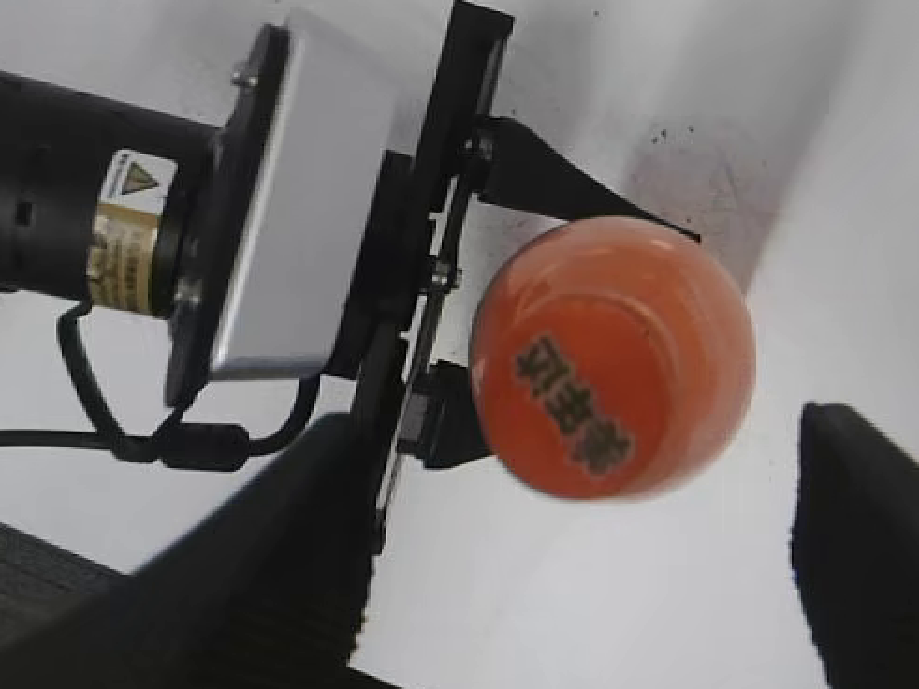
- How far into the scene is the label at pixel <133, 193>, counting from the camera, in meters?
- 0.243 m
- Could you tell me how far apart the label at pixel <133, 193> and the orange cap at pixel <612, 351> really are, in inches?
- 6.5 in
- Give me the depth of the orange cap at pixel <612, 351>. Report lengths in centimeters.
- 14.1 cm
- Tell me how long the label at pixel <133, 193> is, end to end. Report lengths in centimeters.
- 4.3 cm
